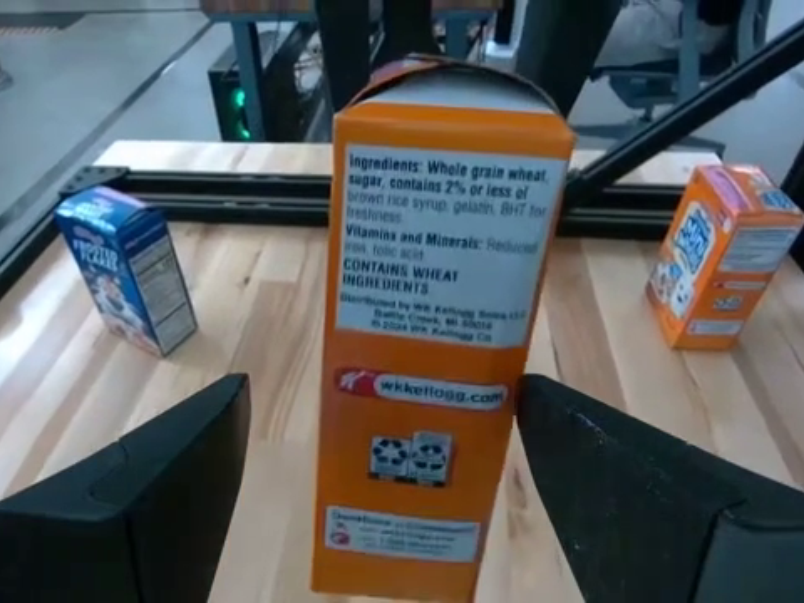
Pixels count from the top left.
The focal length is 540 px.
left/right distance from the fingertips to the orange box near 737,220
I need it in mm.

242 mm right, roughly.

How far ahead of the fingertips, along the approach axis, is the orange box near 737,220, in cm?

Looks like 24.5 cm.

